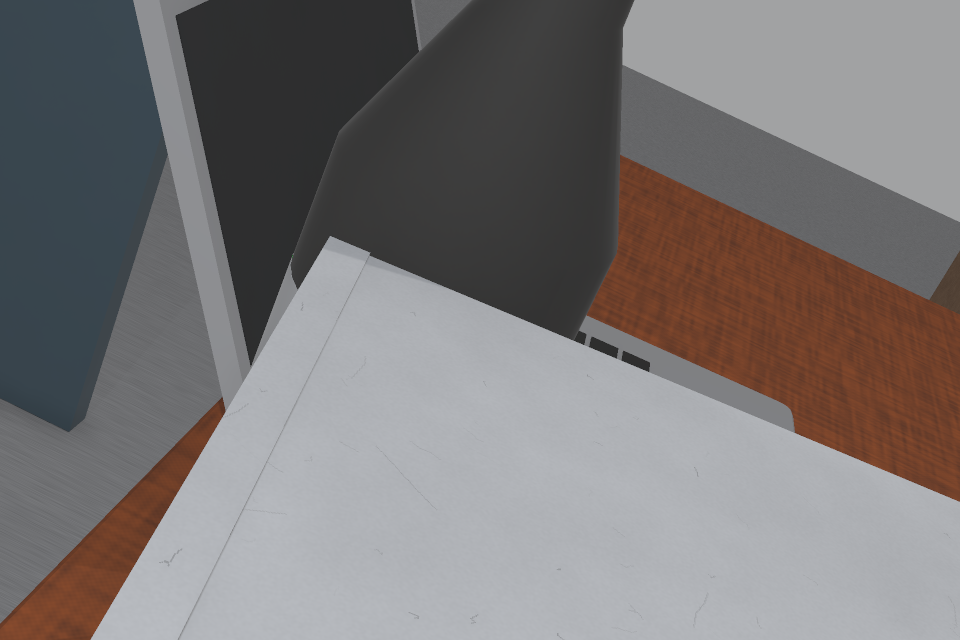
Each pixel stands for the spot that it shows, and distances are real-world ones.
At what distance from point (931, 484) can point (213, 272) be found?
0.499 meters

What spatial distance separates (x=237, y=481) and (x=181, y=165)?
21.8 cm

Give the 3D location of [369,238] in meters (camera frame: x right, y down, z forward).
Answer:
(-0.026, -0.019, 0.307)

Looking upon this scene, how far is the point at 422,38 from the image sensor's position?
13.201 ft

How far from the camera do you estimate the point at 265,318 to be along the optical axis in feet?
1.481

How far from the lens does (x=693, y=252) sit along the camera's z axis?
3.116ft

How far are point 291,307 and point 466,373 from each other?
1.47 inches

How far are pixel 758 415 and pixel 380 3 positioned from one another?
0.978ft

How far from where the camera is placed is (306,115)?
508mm

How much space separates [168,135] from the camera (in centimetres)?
40.0

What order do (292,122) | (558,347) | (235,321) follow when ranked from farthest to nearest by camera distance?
(292,122), (235,321), (558,347)

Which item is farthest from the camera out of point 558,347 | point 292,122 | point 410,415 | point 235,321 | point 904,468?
point 904,468

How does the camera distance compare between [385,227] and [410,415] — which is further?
[385,227]

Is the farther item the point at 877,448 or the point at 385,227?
the point at 877,448

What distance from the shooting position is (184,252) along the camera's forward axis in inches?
88.44

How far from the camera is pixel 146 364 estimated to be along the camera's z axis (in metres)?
1.908

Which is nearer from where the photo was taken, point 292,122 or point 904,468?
point 292,122

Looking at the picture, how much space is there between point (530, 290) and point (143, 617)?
0.153 m

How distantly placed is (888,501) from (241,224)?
23.3 cm

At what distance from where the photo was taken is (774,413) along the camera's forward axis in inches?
28.71

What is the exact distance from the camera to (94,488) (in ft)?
5.341

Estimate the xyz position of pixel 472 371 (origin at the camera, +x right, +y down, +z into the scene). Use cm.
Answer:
(-0.2, 1.0, 26.8)

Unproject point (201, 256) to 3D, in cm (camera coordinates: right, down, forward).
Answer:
(-8.7, -2.0, 41.4)
